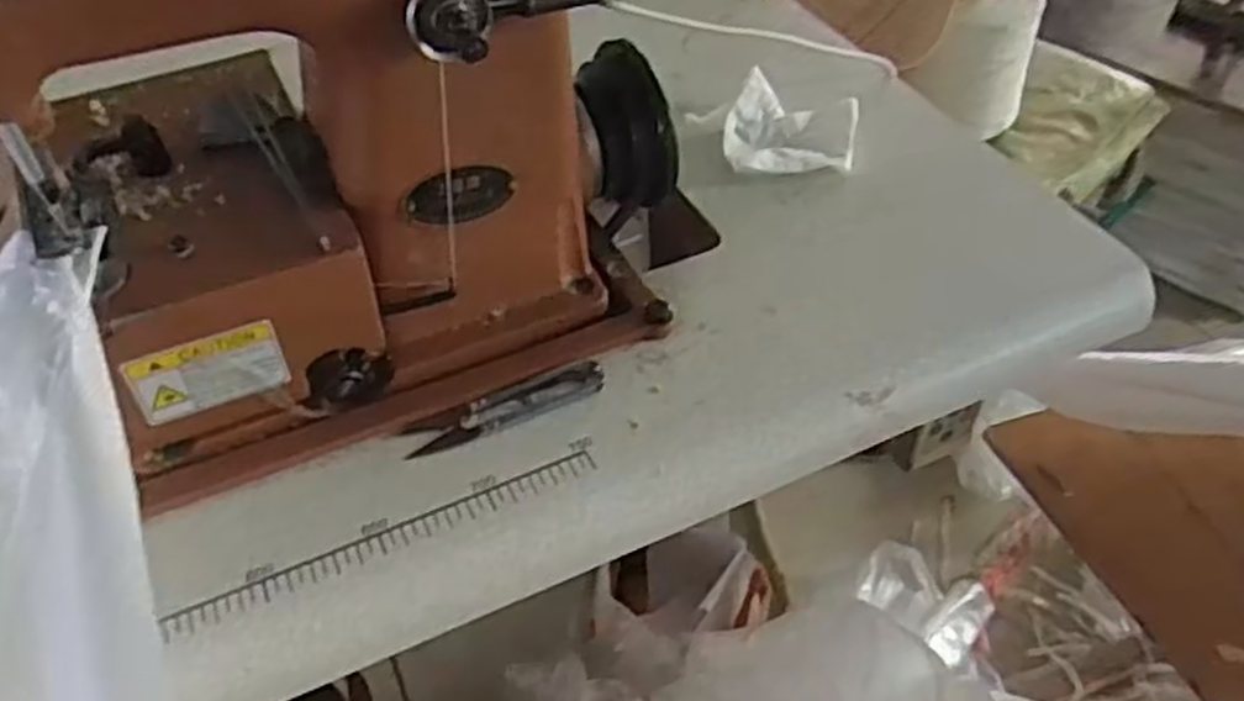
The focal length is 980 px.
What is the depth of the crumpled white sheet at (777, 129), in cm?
63.5
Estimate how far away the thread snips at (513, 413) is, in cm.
48.6
